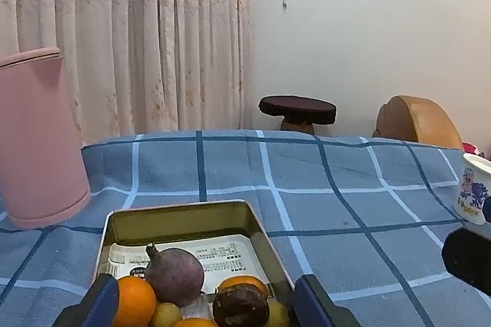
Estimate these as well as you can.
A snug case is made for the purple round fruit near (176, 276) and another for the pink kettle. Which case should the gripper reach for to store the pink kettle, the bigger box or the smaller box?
The bigger box.

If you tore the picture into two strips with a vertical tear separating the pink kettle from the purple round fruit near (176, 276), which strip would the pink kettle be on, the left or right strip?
Left.

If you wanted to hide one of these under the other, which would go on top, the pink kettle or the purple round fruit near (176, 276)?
The pink kettle.

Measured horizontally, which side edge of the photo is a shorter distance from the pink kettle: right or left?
Left.

